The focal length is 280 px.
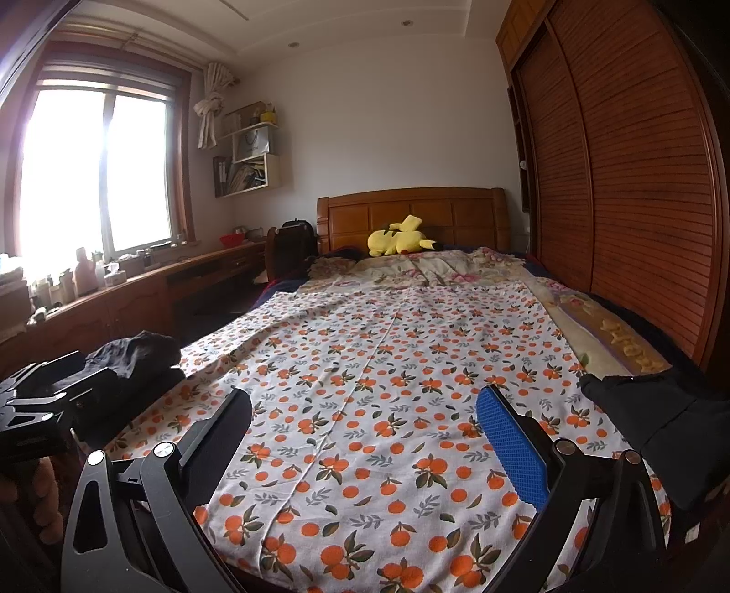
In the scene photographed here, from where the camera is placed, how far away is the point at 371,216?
206.6 centimetres

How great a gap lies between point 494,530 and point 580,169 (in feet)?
4.446

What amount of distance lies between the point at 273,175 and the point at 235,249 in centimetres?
73.9

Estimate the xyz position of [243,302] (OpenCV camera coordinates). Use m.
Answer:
(-0.756, -0.051, 1.612)

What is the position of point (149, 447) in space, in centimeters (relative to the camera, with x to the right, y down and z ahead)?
(-40.3, 25.6, 35.8)

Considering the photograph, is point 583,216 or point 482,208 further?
point 482,208

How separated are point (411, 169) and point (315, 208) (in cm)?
85.3

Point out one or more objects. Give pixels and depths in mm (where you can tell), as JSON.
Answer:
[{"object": "bright window", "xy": [95, 168]}, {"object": "knotted curtain", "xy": [210, 114], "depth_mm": 1596}]

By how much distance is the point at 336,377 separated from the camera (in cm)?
62.3

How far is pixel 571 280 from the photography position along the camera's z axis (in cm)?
110.6

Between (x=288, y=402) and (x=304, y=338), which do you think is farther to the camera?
(x=304, y=338)

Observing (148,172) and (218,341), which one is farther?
(148,172)

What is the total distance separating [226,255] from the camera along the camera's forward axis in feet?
5.772

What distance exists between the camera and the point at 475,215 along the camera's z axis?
6.234 feet

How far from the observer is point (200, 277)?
1510mm

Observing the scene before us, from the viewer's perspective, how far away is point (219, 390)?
58.5 cm

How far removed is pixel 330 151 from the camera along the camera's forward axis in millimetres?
2055

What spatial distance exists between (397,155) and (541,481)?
2.303m
